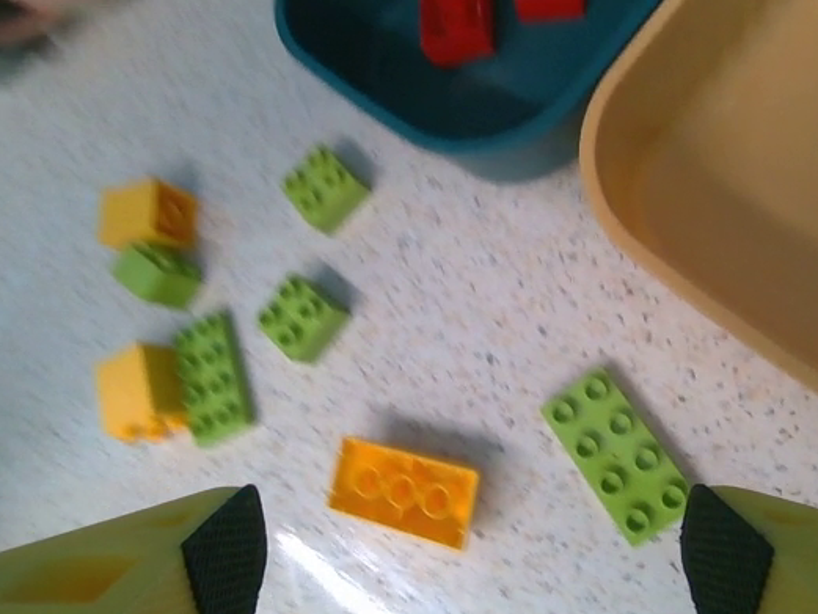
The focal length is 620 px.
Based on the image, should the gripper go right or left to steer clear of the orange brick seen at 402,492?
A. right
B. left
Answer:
A. right
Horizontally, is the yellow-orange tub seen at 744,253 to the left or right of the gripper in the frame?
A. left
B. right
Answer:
B. right
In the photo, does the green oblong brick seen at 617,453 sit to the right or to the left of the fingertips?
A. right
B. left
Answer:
A. right
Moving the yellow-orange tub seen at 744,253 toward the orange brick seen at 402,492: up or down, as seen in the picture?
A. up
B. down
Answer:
B. down
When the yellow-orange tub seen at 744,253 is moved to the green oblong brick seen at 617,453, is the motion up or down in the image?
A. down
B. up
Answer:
A. down
